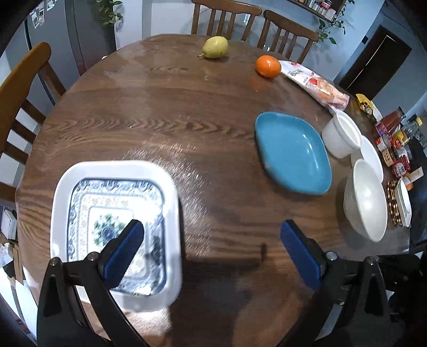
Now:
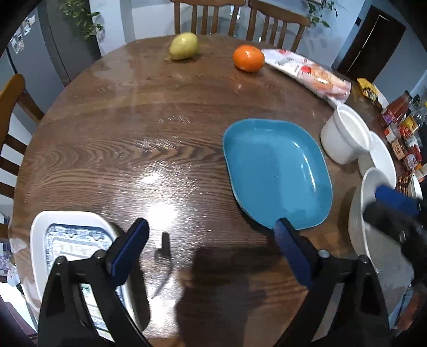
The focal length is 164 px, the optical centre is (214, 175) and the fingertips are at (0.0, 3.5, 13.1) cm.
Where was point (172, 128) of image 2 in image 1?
[203, 110]
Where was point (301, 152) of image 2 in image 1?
[308, 143]
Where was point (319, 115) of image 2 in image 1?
[320, 120]
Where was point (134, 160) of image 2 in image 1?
[168, 130]
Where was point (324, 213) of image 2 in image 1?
[325, 187]
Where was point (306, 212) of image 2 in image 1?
[311, 186]
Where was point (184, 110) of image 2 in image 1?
[213, 98]
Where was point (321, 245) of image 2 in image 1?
[321, 214]
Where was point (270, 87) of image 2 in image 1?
[283, 91]
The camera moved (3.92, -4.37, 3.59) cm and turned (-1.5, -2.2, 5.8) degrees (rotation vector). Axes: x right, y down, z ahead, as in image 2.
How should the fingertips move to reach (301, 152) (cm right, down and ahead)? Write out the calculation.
Match in image 1: (308, 143)
Lens distortion: too large to triangulate
Depth ≈ 19.1 cm
Right of the camera ≈ 11.3 cm
Down from the camera ≈ -2.9 cm
Offset = (right, down, depth) - fingertips = (11.3, -2.9, 19.1) - (0.0, 3.5, 13.1) = (11.3, -6.4, 6.0) cm
If I closed now, would that point be between the fingertips? no
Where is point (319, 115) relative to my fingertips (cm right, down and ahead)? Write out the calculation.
Match in image 1: (320, 120)
Lens distortion: too large to triangulate
Depth ≈ 24.6 cm
Right of the camera ≈ 19.5 cm
Down from the camera ≈ -11.0 cm
Offset = (right, down, depth) - fingertips = (19.5, -11.0, 24.6) - (0.0, 3.5, 13.1) = (19.5, -14.5, 11.5) cm
If I closed now, would that point be between the fingertips? no
